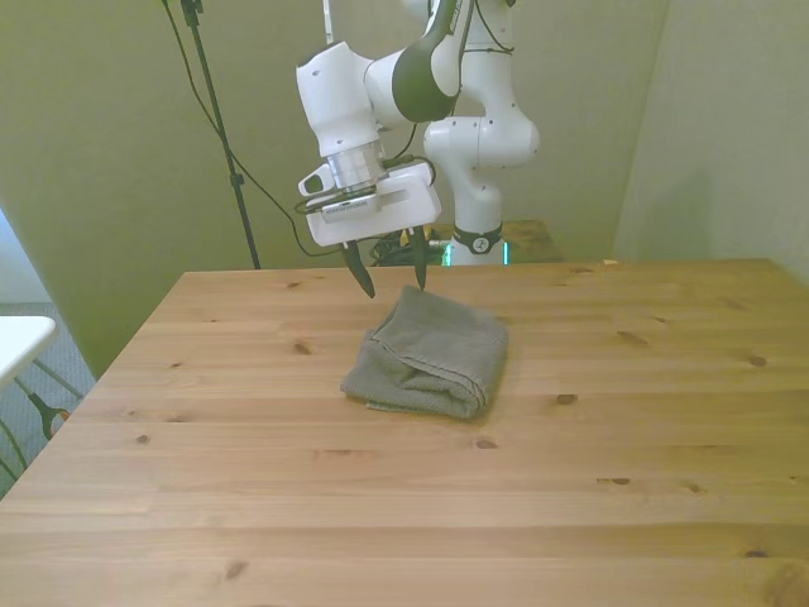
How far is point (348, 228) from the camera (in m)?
0.73
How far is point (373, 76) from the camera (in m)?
0.67
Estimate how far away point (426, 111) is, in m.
0.65
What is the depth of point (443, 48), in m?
0.64
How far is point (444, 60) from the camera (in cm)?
63.7
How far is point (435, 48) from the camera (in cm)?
63.4
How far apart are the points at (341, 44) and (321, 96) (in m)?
0.07
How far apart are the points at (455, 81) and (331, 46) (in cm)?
16.4
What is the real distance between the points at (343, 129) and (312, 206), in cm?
12.8
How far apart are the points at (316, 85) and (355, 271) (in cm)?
26.8
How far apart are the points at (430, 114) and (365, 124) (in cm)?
8.6
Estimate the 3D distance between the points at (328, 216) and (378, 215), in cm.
8.0
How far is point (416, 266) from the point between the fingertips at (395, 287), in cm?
6.0
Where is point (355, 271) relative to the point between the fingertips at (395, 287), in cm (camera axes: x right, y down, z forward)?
-6.0, -2.5, -0.5
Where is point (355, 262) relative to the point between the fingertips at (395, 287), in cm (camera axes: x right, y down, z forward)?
-6.0, -3.8, -1.2
